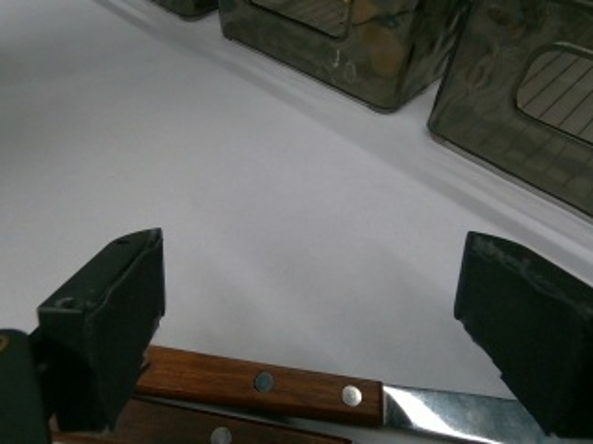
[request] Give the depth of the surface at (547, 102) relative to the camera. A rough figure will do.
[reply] Approx. 24 cm
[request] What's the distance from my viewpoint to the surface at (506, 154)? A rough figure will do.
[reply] Approx. 19 cm
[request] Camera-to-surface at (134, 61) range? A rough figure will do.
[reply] Approx. 27 cm
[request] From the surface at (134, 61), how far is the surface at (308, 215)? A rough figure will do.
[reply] Approx. 18 cm
